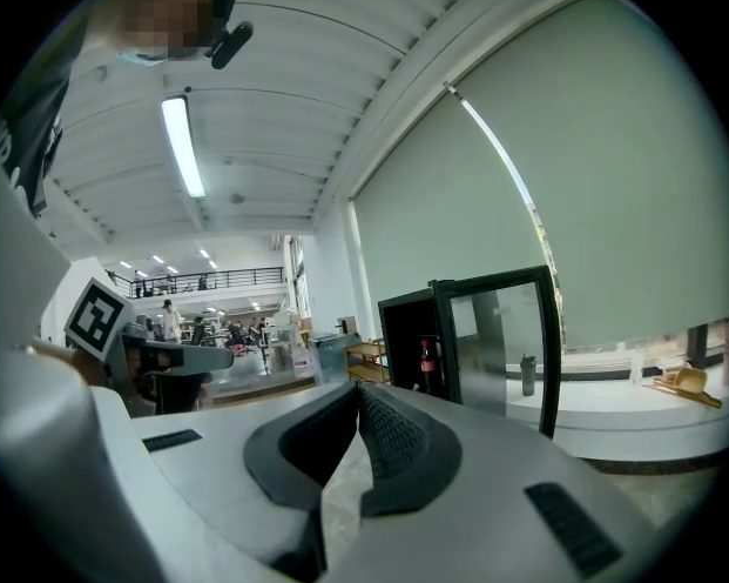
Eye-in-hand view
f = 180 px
Question: If I'm looking through this camera, how far away is the bottle located at column 429, row 367? Roughly is fine.
Answer: about 0.7 m

Question: If I'm looking through this camera, how far away is the spot at pixel column 458, row 166? Roughly is fine.
Answer: about 1.1 m

Question: If I'm looking through this camera, how far away is the spot at pixel column 423, row 169? Roughly is fine.
Answer: about 1.4 m

Question: If I'm looking through this camera, how far away is the spot at pixel column 364, row 200? Roughly is fine.
Answer: about 2.2 m

Question: If I'm looking through this camera, how far away is the spot at pixel column 504, row 165? Roughly is fine.
Answer: about 0.8 m

Question: If I'm looking through this camera, how far away is the spot at pixel column 304, row 379? Roughly is fine.
Answer: about 2.5 m

Question: Tell me if the spot at pixel column 228, row 148 is beyond 0.7 m from the camera. (Y/N)
Answer: Y

Question: What depth does the camera see the spot at pixel column 236, row 379 at? Roughly is fine.
Answer: about 2.6 m

